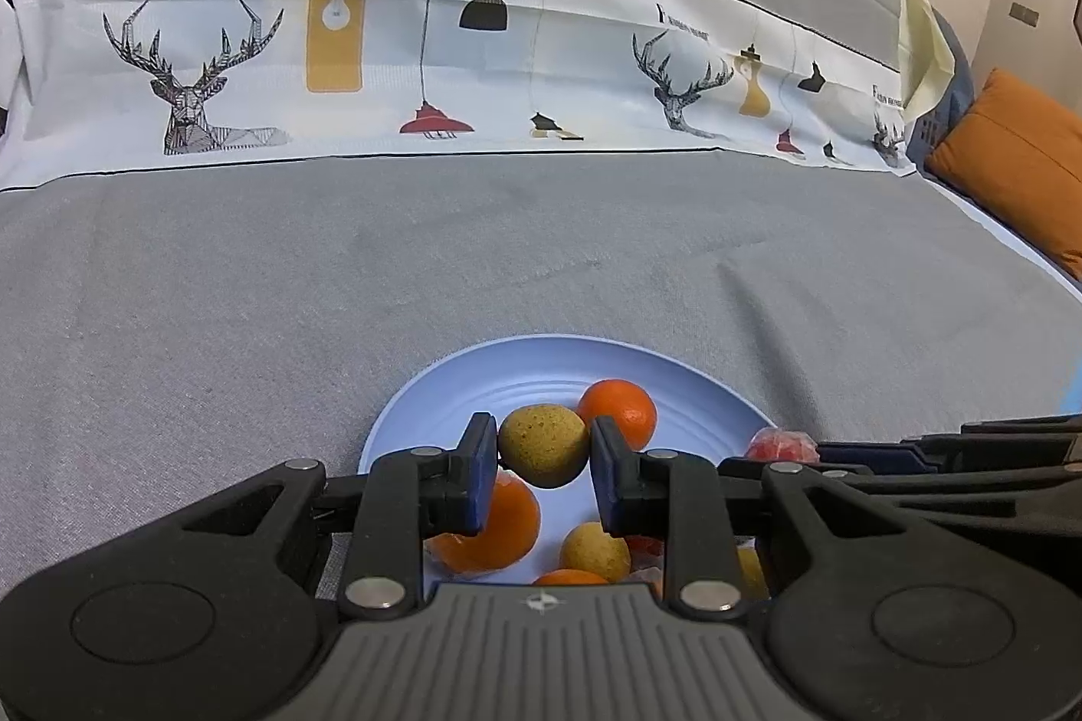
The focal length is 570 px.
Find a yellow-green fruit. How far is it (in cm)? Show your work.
Position in the image: (544, 440)
Opposite edges: (543, 404), (543, 487)
Size in the image = 487 - 404 = 83 px
Physical size: about 2.2 cm
Distance = focal length * physical size / size in the image = 570 * 2.2 / 83 = 15.1 cm
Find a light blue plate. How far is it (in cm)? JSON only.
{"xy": [706, 419], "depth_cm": 27.8}
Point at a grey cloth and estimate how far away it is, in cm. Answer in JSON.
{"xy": [161, 335], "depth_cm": 24.7}
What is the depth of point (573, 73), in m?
0.675
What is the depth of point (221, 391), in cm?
23.2
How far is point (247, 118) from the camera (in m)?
0.484
